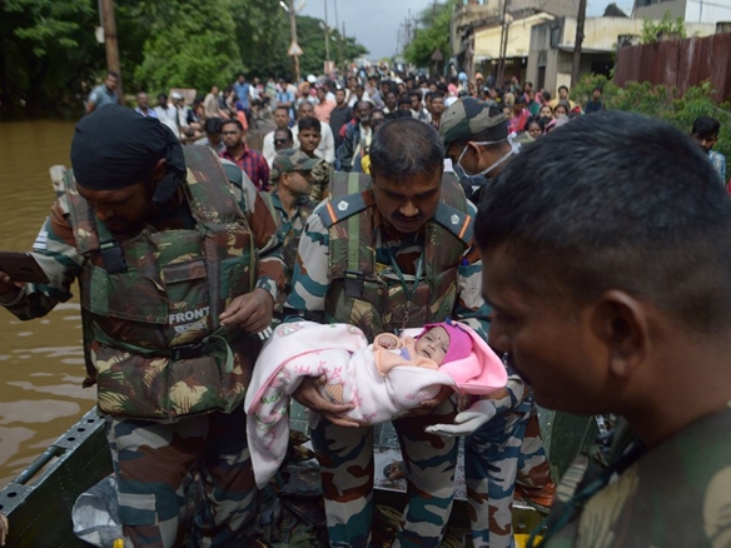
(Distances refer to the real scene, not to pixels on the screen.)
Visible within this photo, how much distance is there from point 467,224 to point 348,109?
8.88 m

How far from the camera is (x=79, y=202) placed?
216cm

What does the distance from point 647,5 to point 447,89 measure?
16.1 m

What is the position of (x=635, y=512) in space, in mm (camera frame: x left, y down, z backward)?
(-342, 303, -761)

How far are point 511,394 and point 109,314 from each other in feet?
5.02

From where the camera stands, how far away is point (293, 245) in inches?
166

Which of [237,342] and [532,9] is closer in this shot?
[237,342]

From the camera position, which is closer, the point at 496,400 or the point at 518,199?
the point at 518,199

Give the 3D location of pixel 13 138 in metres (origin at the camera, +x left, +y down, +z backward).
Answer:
(10.48, -4.04, -18.09)

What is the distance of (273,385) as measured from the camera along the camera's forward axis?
2.12m

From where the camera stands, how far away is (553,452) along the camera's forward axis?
11.7 feet

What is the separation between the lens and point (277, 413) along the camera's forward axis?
2168mm

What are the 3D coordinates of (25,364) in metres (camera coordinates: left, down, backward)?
(3.00, 0.80, -5.36)

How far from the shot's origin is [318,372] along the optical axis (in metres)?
2.10

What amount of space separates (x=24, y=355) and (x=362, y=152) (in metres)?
3.82

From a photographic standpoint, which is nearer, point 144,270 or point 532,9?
point 144,270

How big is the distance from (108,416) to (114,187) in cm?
92

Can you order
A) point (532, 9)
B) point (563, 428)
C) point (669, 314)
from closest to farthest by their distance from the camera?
point (669, 314) < point (563, 428) < point (532, 9)

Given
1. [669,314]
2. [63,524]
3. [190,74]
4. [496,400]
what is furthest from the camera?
[190,74]

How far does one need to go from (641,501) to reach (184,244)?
6.11ft

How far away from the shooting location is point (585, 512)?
2.72 ft

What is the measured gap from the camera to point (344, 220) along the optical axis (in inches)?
90.2

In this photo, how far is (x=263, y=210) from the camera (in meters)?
2.64
